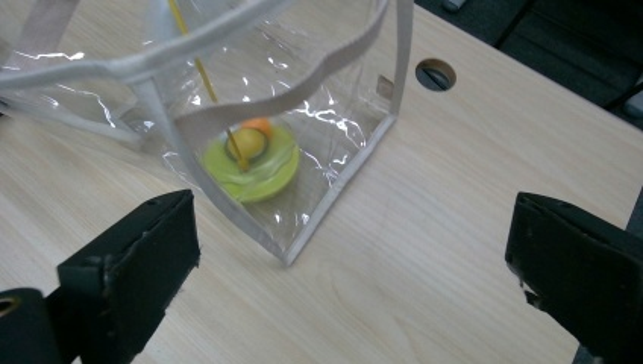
Measured from the camera, the farther of point [390, 99] and point [539, 17] is point [539, 17].
Between point [345, 342] and point [137, 179], the one more in the foreground is point [345, 342].
In camera coordinates, point [352, 193] has a depth of 331 mm.
Measured from the camera, the farther of point [361, 331] and point [348, 140] is point [348, 140].
The segment joining point [390, 99] and point [539, 17] has a length of 1366 mm.
